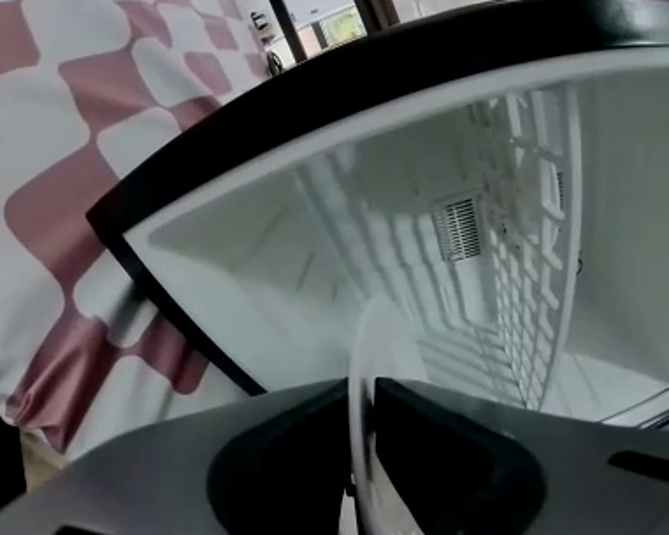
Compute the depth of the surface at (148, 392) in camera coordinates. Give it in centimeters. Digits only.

15.2

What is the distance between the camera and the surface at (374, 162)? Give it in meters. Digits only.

0.274

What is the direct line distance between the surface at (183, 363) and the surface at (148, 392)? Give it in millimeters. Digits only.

34

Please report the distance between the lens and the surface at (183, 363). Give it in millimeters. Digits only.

183

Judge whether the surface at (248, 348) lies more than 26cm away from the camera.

No.

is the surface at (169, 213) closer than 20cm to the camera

Yes.

